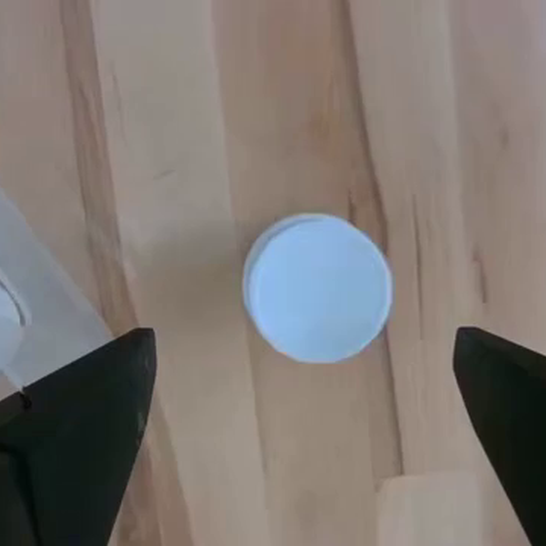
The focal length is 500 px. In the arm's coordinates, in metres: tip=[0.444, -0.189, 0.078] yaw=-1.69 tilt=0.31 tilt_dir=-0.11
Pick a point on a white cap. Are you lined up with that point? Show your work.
White cap: at (316, 270)
Spot straight below the gripper: (313, 339)
Gap right in the picture ≈ 0.001 m
Gap up in the picture ≈ 0.017 m
Picture right, in the arm's axes = (cos(yaw), sin(yaw)) = (cos(-1.69), sin(-1.69)) = (-0.119, -0.993)
Picture up, in the arm's axes = (-sin(yaw), cos(yaw)) = (0.993, -0.119)
Move = gap right × picture right + gap up × picture up = 0.001 × (-0.119, -0.993) + 0.017 × (0.993, -0.119) = (0.017, -0.003) m
New position = tip + move = (0.444, -0.189) + (0.017, -0.003) = (0.461, -0.192) m
Length of the move = √(0.017² + (-0.003)²) = 0.017 m
Lined up (within 0.02 m)? 0.017 < 0.02, so yes
